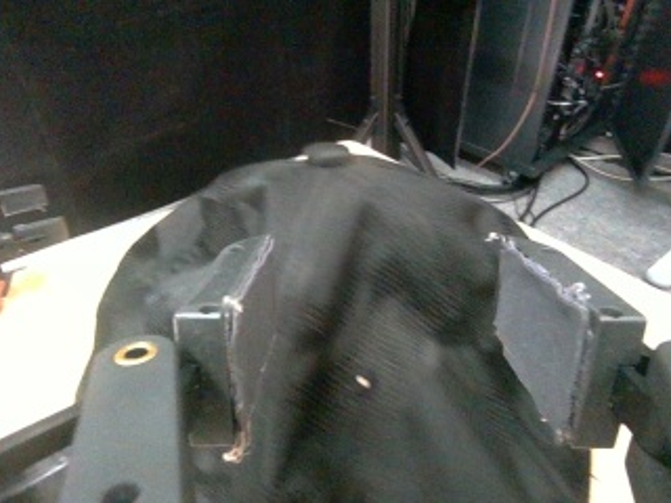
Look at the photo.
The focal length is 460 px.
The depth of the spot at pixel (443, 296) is 13.0 centimetres.
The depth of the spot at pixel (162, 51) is 123.5 centimetres.
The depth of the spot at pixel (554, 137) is 174.2 centimetres.
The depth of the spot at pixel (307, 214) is 13.4 centimetres.
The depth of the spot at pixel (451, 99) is 152.8 centimetres.
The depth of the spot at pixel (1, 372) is 41.6 centimetres.
